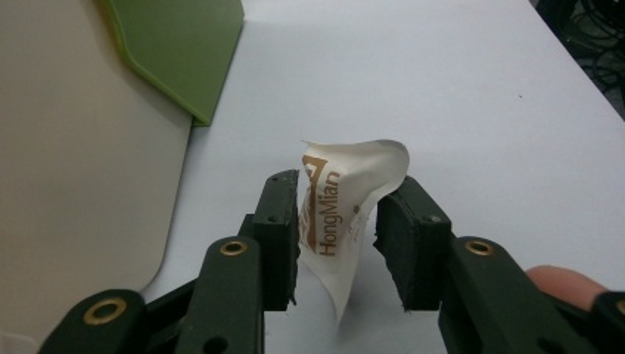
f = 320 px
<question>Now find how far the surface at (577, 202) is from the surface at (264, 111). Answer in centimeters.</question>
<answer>About 16.0 centimeters, straight-line.</answer>
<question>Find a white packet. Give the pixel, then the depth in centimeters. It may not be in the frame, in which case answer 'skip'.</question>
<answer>(347, 199), 8.9 centimeters</answer>
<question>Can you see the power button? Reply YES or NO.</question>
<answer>NO</answer>
